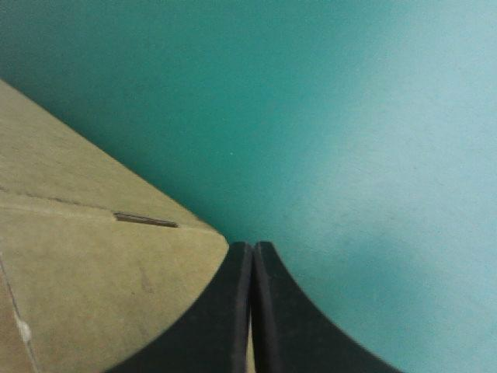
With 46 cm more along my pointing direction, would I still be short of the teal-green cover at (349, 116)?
no

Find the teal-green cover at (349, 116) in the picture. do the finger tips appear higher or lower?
lower

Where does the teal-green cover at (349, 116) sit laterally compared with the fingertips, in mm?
right by 77 mm

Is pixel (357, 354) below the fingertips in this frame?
yes

